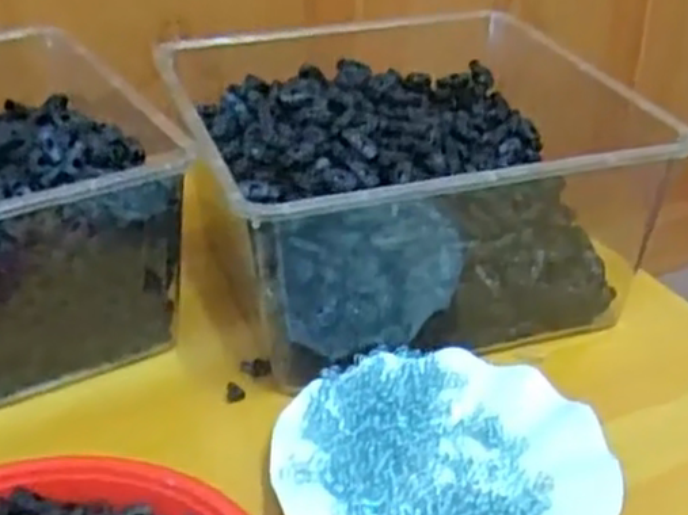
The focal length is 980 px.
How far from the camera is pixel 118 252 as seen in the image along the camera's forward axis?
603mm

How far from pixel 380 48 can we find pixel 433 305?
22.79 inches

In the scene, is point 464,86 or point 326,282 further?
point 464,86

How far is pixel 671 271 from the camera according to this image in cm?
171.1

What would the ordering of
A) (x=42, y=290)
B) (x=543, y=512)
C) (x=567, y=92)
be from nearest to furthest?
(x=543, y=512), (x=42, y=290), (x=567, y=92)

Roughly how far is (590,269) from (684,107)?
1074mm

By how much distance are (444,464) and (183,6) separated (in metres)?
0.734

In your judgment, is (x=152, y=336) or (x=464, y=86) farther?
(x=464, y=86)

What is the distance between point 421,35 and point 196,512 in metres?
0.746

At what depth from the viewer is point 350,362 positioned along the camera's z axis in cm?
60.4

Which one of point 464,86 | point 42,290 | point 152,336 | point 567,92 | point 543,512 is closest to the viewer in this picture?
point 543,512

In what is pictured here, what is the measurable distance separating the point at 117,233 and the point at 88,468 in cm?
14.4

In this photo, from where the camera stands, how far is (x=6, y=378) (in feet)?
1.992

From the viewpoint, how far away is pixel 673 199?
1669 mm

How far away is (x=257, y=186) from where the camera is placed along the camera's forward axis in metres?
0.650

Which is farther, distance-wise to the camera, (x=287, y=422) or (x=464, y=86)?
(x=464, y=86)

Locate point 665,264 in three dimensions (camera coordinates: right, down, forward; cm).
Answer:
(57.0, 1.3, 170.7)

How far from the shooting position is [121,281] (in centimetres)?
61.2

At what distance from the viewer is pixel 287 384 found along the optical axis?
61.3cm

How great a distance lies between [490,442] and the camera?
56.7cm

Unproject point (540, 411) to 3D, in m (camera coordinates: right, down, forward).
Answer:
(0.118, 0.093, 0.580)

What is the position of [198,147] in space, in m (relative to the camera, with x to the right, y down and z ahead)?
(-0.086, -0.066, 0.587)

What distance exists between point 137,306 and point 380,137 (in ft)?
0.668
